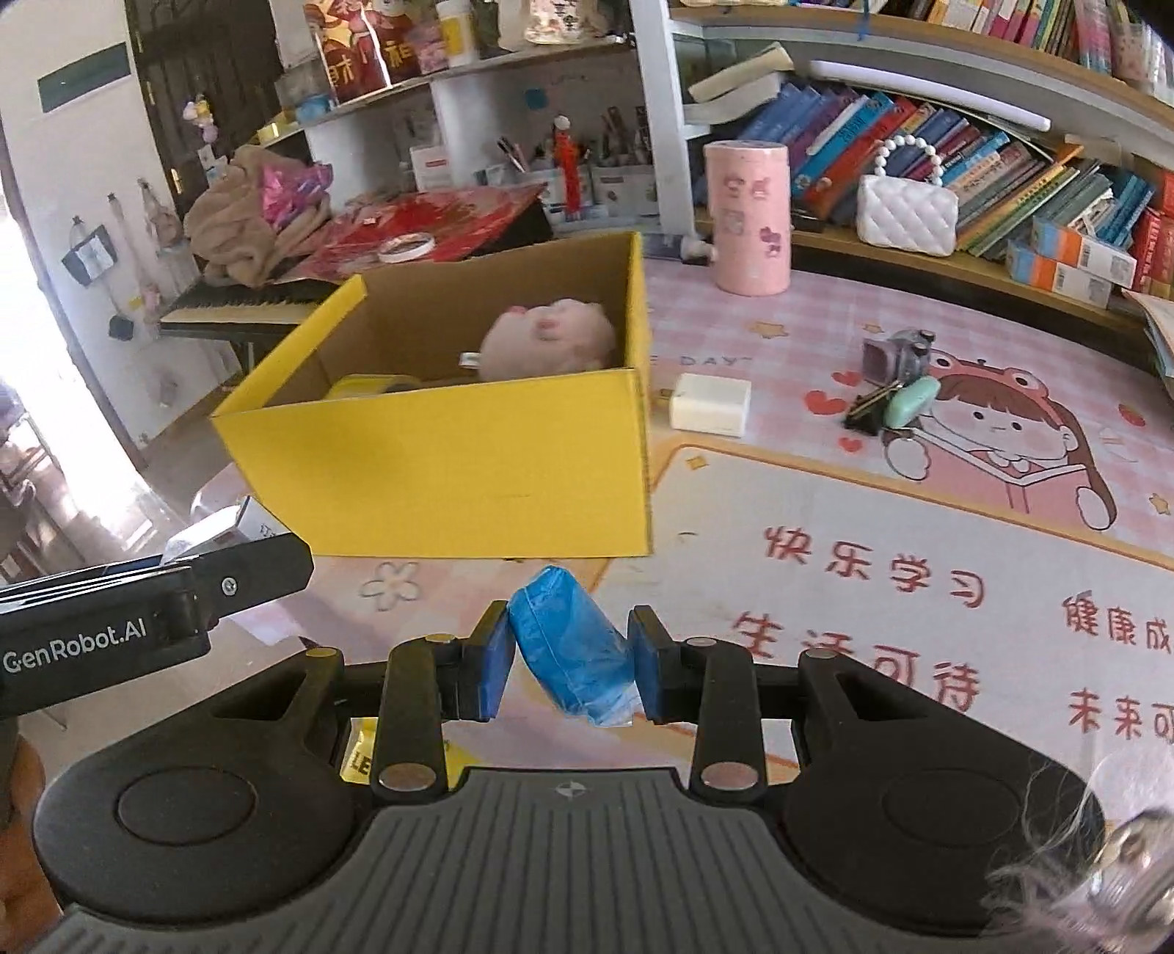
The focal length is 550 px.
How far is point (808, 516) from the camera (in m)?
0.30
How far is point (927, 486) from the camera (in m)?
0.30
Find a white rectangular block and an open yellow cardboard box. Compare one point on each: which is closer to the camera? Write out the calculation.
White rectangular block: pixel (710, 404), depth ≈ 36.1 cm
Open yellow cardboard box: pixel (470, 456), depth ≈ 26.3 cm
Depths: 26.3 < 36.1
Answer: open yellow cardboard box
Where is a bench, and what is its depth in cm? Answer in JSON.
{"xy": [844, 588], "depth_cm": 26.3}
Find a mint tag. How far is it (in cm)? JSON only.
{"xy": [892, 401], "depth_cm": 33.5}
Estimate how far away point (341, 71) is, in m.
0.69
